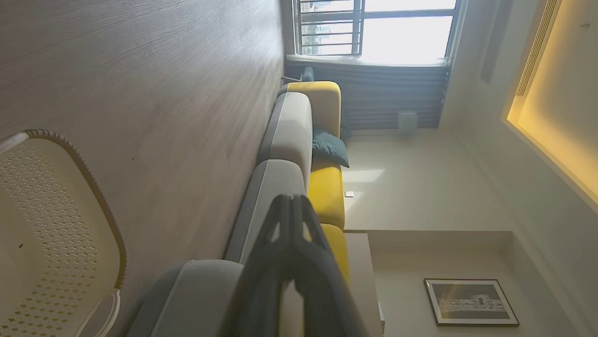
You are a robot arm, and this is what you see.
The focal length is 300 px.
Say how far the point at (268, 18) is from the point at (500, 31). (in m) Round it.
I get 2.6 m.
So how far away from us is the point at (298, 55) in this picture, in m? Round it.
I'd say 3.7 m.
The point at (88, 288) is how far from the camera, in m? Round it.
The depth is 0.5 m.
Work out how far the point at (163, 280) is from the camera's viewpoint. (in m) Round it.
0.8 m or so.
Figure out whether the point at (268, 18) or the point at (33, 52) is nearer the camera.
The closer one is the point at (33, 52).
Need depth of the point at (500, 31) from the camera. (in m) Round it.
It's about 3.3 m away.
